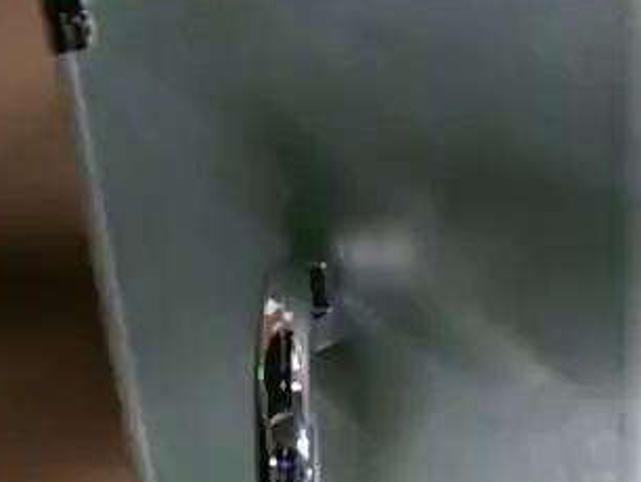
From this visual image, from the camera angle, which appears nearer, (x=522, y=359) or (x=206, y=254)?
(x=522, y=359)

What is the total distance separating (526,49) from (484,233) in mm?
34

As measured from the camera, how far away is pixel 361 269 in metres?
0.17

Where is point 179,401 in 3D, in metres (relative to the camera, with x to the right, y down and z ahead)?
(-0.033, 0.037, 0.187)

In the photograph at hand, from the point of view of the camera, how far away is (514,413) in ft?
0.51

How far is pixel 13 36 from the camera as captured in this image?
1.139 feet

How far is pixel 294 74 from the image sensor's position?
0.16m

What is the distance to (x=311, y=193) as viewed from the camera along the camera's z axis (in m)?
0.17

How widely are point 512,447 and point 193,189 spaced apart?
8.6cm

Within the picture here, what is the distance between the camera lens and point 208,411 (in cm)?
18.4

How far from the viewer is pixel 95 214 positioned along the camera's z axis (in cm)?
19.2

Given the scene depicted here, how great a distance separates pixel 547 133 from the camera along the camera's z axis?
139mm

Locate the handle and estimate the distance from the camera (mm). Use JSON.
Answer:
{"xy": [283, 407], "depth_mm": 149}

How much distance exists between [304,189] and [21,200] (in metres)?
0.23

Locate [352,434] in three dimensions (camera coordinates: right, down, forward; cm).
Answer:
(0.7, 4.3, 17.8)

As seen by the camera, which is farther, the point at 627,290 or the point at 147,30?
the point at 147,30

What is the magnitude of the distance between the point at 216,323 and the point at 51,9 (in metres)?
0.08

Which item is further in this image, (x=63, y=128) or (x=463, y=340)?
(x=63, y=128)
